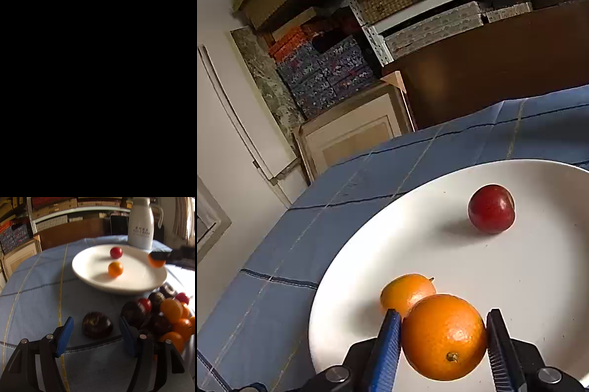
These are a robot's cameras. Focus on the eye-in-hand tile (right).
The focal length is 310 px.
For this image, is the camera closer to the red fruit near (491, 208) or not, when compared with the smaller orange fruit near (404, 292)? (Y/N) N
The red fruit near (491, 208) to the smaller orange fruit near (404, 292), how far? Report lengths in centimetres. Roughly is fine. Around 10 cm
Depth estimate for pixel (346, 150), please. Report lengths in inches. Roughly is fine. Around 55 in
